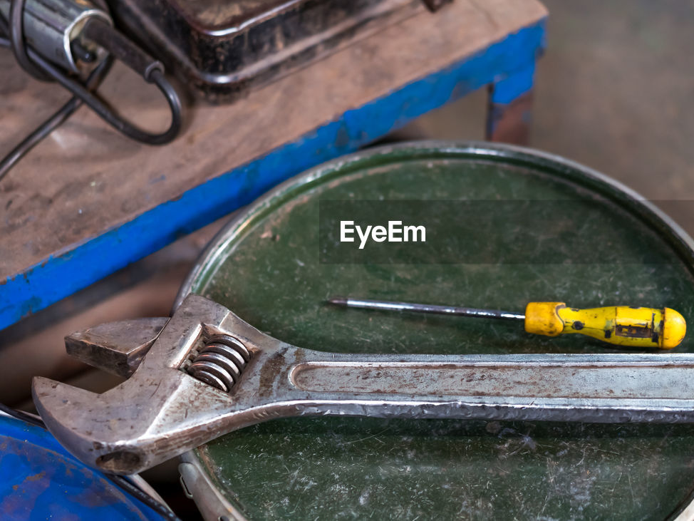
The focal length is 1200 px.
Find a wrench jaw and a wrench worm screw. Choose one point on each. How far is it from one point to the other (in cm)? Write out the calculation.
Wrench jaw: pixel (162, 388), depth ≈ 61.8 cm
Wrench worm screw: pixel (220, 361), depth ≈ 63.6 cm
Difference across the image ≈ 2.9 cm
Depth difference = 63.6 - 61.8 = 1.8 cm
Total distance = √(difference across the image² + depth difference²) = √(2.9² + 1.8²) = 3.4 cm
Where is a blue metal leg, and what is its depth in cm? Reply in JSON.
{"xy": [511, 107], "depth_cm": 90.1}
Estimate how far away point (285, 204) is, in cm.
76.2
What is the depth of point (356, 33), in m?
0.829
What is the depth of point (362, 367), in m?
0.645
